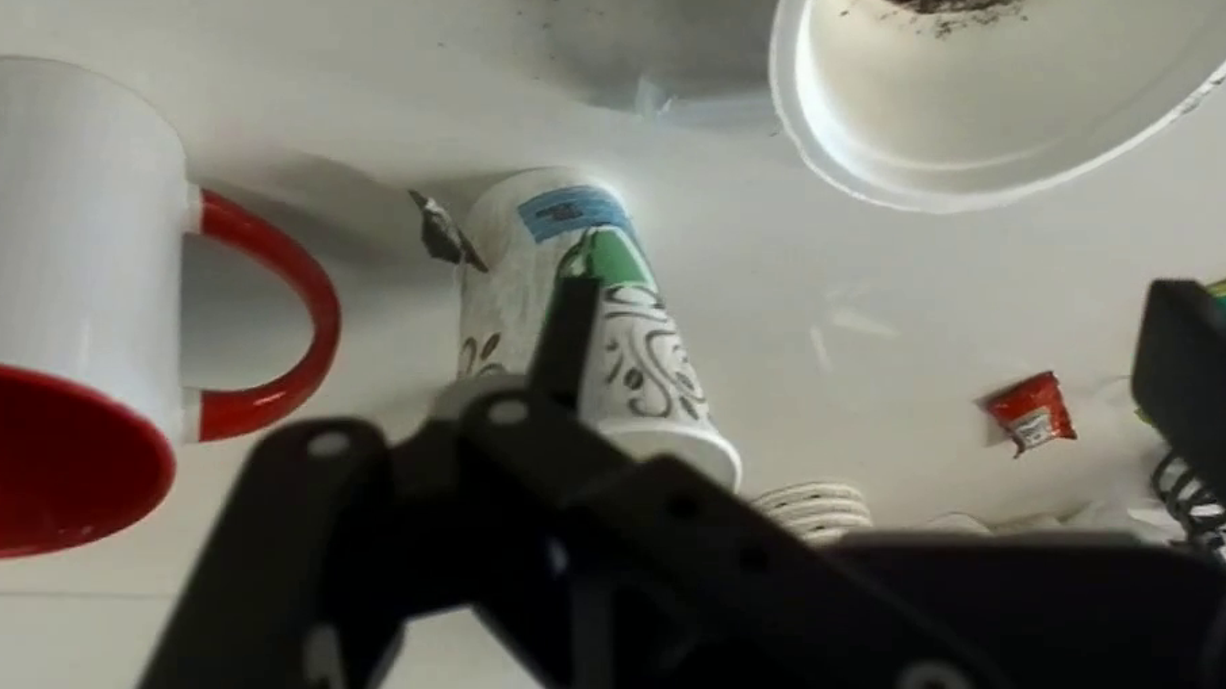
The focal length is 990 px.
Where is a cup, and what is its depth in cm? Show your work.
Location: (4, 410)
Opposite edges: (74, 68), (74, 544)
Size in pixels = 544 - 68 = 476 px
Real size ≈ 12.8 cm
Depth = focal length * real size / size in pixels = 990 * 12.8 / 476 = 26.6 cm
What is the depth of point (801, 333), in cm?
45.3
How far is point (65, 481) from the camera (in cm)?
26.4
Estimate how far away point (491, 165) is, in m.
0.337
